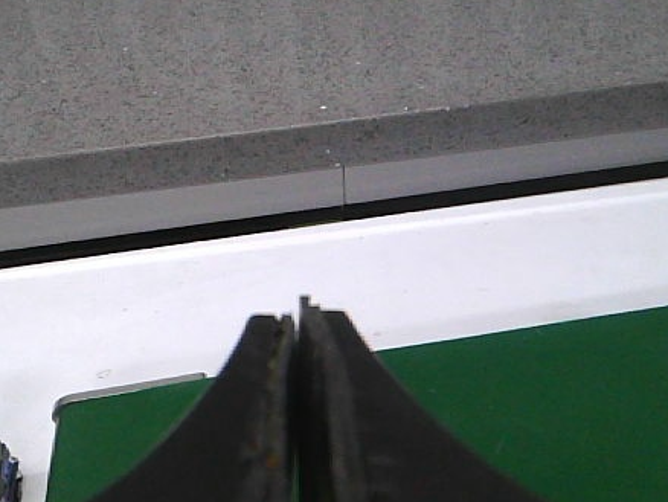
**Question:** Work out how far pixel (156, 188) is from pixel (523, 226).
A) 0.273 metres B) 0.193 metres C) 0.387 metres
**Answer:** A

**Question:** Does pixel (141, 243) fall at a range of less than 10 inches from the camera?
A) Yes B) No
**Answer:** B

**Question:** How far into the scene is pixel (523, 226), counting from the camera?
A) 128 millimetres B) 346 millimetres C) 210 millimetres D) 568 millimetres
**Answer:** D

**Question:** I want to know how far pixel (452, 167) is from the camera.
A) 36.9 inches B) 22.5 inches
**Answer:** B

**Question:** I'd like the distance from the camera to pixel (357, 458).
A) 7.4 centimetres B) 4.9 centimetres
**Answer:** A

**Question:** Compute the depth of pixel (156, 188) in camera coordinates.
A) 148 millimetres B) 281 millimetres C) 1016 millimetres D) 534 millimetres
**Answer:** D

